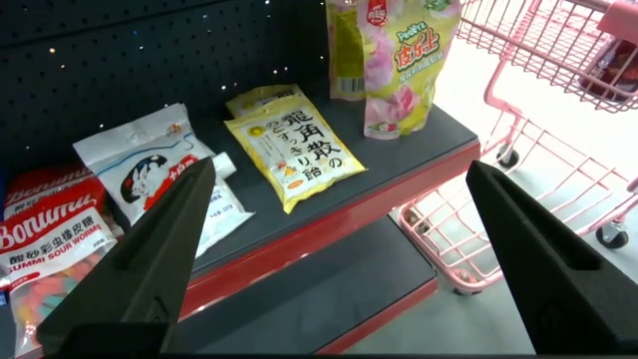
How far back from the lens is the surface at (382, 34)?
Answer: Roughly 412 mm
Depth check: which is nearer the camera, the surface at (260, 330) or the surface at (85, 220)?
Answer: The surface at (85, 220)
Check which of the surface at (207, 263) and the surface at (491, 320) is farther from the camera.
Answer: The surface at (491, 320)
camera to the surface at (251, 33) distance pls
Answer: Roughly 510 mm
How much distance separates the camera from the surface at (43, 177)?
Answer: Roughly 450 mm
Please give distance of the surface at (260, 330) from the surface at (207, 263).
Answer: Roughly 393 mm
